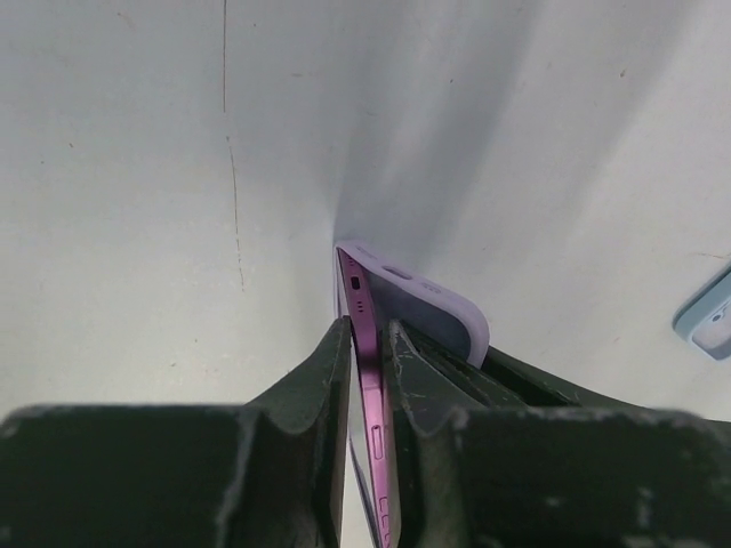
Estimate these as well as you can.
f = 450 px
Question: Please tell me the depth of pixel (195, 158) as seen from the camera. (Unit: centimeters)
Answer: 15.5 cm

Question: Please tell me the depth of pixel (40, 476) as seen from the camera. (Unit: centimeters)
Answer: 3.2 cm

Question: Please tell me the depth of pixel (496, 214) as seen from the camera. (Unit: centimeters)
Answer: 20.5 cm

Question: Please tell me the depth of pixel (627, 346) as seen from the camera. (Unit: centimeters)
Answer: 29.7 cm

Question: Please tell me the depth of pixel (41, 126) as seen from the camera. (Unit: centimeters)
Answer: 13.7 cm

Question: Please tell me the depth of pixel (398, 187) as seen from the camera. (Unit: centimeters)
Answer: 18.4 cm

